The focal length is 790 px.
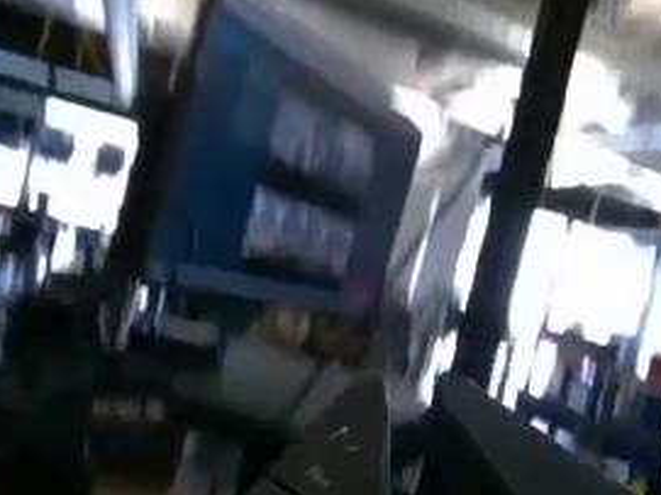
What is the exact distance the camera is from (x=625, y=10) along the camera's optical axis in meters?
4.153

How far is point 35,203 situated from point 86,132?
583 millimetres

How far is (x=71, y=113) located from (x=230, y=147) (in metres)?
4.563

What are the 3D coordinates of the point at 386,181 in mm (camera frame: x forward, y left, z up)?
(1542, -108, 126)

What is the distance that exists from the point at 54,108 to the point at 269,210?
4.513 m

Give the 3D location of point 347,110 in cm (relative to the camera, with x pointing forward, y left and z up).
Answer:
(135.2, -2.8, 23.0)

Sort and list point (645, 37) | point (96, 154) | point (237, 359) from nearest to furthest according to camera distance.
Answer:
1. point (237, 359)
2. point (645, 37)
3. point (96, 154)

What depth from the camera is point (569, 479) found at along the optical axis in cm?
7.2

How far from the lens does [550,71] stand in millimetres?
764

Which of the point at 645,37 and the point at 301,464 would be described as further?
the point at 645,37

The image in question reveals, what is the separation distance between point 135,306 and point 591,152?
174.42 inches

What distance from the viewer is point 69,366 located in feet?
1.762

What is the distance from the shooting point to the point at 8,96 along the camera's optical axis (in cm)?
526.0

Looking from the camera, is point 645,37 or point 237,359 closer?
point 237,359

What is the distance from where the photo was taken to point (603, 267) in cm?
477.0

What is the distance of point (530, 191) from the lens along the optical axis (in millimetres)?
747

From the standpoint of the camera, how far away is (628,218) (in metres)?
4.993

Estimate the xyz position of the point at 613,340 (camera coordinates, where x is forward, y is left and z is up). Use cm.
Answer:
(469.9, -169.1, -55.8)

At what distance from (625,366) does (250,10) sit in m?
4.103

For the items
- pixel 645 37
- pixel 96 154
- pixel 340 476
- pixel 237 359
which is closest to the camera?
pixel 340 476

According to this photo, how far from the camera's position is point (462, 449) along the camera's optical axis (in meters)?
0.083

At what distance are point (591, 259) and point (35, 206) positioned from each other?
3.597m
